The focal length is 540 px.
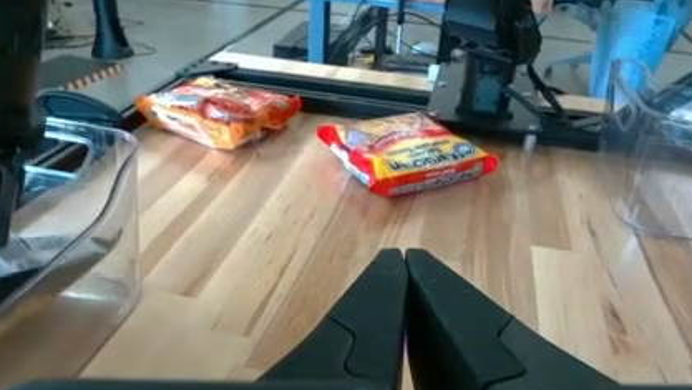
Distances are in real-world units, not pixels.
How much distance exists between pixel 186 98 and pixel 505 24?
33.6 centimetres

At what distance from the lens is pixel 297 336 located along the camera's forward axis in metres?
0.335

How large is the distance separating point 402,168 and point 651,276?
21.2 cm

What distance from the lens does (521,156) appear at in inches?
22.33

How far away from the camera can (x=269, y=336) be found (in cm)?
33.5

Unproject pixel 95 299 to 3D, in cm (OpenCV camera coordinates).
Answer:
(-16.3, 6.8, 35.4)

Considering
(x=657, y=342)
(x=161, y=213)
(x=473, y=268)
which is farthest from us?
(x=161, y=213)

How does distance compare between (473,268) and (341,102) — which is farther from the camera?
(341,102)

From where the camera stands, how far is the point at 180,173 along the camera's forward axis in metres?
0.504

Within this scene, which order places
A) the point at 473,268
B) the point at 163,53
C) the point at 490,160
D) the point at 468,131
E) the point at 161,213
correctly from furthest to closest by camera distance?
the point at 163,53 → the point at 468,131 → the point at 490,160 → the point at 161,213 → the point at 473,268

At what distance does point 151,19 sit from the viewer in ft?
14.231

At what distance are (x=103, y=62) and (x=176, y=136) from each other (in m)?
3.255

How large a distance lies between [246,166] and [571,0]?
1.435m

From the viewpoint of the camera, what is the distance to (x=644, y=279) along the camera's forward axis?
395 millimetres

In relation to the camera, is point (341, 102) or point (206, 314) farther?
point (341, 102)

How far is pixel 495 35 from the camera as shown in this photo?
1.723ft

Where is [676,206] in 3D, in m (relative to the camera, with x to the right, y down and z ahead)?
(0.278, 0.010, 0.442)

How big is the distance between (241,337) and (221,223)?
128mm

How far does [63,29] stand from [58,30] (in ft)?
0.190

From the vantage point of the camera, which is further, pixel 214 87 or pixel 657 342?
pixel 214 87

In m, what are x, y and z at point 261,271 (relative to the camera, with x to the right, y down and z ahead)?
(-0.060, 0.054, 0.387)

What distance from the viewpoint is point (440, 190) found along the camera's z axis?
19.69 inches

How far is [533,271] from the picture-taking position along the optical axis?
1.307 feet
